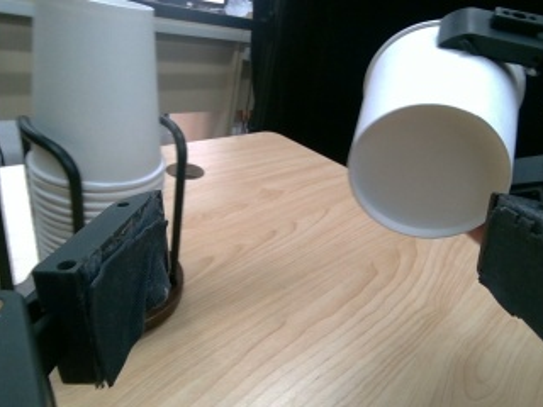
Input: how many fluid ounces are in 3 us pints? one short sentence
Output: there are 48 us fluid ounces in 3 us pints.
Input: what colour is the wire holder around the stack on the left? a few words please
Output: black or very dark
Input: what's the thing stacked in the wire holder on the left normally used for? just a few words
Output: holding drinks
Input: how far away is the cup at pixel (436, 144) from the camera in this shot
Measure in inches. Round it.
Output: Roughly 5 inches.
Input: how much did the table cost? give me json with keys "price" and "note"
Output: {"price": null, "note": "can't tell the price from a photo"}
